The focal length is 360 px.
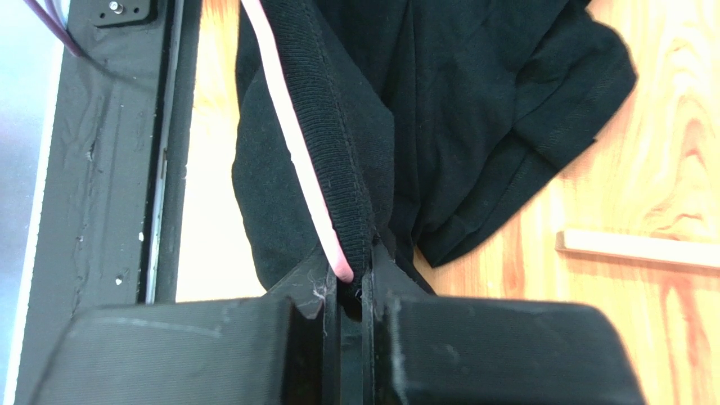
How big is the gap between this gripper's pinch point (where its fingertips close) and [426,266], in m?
0.125

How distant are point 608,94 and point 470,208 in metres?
0.109

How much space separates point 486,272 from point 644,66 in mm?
176

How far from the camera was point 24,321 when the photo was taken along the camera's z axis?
0.335 m

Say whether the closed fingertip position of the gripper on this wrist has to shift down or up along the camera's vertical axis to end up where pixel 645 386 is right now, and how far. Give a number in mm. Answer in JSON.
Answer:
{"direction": "down", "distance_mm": 96}

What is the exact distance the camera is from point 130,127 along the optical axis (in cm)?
34.0

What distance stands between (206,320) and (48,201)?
1.382 feet

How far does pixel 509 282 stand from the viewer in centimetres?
24.6

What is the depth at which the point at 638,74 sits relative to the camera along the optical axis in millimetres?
243

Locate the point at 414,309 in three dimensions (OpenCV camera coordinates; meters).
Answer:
(0.006, 0.010, 0.034)

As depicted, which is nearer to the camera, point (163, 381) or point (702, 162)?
point (163, 381)

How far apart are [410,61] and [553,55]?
0.086m

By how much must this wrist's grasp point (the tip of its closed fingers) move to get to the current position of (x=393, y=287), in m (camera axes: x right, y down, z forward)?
(0.010, 0.004, -0.060)

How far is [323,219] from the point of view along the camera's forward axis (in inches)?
3.87

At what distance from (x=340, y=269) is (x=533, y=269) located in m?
0.192

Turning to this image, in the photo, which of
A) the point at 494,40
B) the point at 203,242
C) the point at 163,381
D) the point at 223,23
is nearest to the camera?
the point at 163,381

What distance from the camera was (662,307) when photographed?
223 mm

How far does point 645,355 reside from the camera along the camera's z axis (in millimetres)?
222

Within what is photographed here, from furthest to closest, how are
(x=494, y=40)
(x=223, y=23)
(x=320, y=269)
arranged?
(x=223, y=23) → (x=494, y=40) → (x=320, y=269)

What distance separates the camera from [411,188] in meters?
0.234

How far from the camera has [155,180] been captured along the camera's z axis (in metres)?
0.332

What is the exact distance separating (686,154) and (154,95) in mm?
421

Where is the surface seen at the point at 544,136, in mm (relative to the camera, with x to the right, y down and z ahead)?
(120, -41, 229)

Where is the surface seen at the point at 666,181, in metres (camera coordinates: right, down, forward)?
(0.201, -0.012, 0.231)

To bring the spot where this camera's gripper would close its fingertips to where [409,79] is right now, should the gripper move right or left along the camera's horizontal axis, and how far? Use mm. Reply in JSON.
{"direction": "right", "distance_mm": 34}

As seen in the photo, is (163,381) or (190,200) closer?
(163,381)
